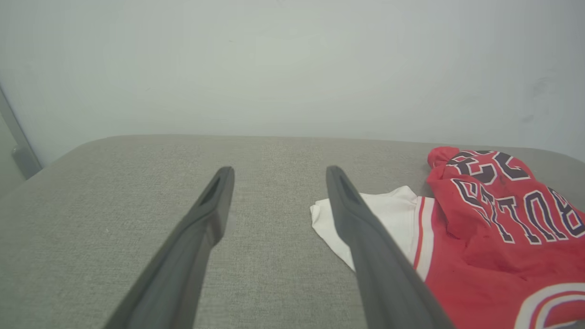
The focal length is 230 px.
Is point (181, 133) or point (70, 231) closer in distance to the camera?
point (70, 231)

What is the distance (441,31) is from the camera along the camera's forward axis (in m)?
0.534

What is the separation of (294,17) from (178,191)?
437 mm

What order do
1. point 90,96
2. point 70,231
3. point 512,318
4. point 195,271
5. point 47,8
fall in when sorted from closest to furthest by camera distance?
point 195,271 → point 512,318 → point 70,231 → point 47,8 → point 90,96

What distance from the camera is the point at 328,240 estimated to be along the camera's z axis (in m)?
0.247

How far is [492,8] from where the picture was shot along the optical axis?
0.515 meters

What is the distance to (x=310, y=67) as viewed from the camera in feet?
1.829

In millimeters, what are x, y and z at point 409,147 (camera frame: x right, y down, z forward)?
(229, -34, 462)

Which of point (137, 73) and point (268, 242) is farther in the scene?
point (137, 73)

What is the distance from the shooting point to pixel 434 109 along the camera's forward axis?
0.638m

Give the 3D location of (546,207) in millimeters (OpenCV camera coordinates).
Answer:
(292, 50, 260)

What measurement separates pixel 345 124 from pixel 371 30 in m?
0.233

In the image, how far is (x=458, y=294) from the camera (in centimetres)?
19.9

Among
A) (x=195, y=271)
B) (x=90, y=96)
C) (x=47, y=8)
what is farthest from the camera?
(x=90, y=96)

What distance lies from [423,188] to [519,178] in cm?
10.8

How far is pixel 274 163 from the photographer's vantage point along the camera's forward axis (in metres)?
0.373

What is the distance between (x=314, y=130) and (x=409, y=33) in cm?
32.1

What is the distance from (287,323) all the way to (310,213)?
11.9 centimetres

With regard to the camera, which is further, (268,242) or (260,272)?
(268,242)

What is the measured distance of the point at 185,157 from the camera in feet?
1.227

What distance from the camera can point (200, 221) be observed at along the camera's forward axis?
0.073 metres

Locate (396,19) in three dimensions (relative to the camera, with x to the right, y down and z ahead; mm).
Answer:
(235, -329, 515)

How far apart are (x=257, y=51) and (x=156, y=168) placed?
1.153 ft
